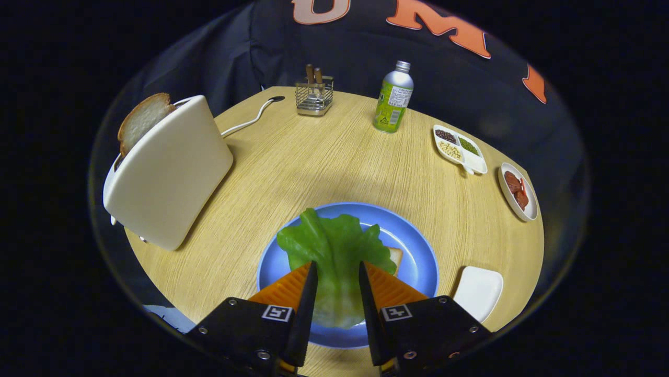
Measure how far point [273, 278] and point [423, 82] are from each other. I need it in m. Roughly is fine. Approximately 0.72 meters.
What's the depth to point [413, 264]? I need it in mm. 185 millimeters from the camera.
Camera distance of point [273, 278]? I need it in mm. Estimated at 161 millimeters.
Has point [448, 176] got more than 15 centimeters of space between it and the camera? Yes.
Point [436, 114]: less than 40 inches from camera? Yes.
